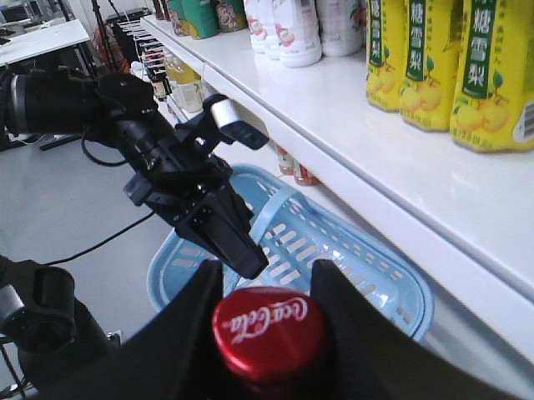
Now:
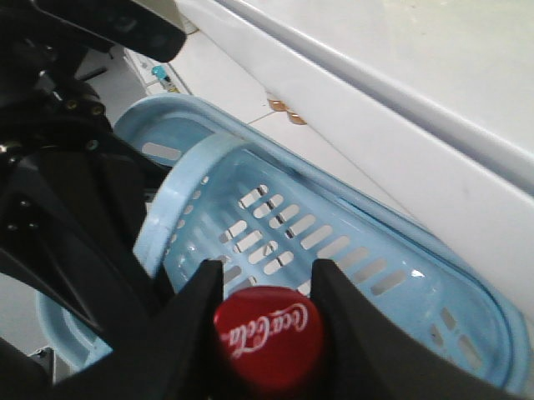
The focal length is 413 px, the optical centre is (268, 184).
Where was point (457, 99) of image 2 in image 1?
[393, 178]
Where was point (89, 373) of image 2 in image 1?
on the gripper
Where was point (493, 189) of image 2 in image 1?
[401, 214]
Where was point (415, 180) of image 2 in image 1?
[373, 210]
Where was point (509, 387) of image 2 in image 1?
[424, 333]
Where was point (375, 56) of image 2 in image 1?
[358, 153]
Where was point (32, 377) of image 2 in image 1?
[105, 353]
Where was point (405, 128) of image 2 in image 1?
[370, 189]
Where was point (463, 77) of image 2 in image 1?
[398, 168]
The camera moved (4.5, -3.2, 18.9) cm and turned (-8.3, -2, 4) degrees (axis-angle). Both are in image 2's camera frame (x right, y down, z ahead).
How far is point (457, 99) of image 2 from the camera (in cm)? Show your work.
Match in image 1: (393, 178)
Lens distortion: small
Corrected for the turn = (393, 178) rotated by (8.3, 2, -4) degrees = (408, 108)
Disparity in x = 408 − 457 = -49 px
Pixels from centre = 408 − 268 = 140 px
Depth = (focal length × move right − pixels from centre × move ahead) / disparity = (413 × 4.5 − 140 × 18.9) / (-49) = (1858.5 − 2646) / (-49) = -787.5 / (-49) = 16.1 cm
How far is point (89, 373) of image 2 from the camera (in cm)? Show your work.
Match in image 1: it moves with the camera, so can't triangulate
Estimated depth ≈ 6.4 cm
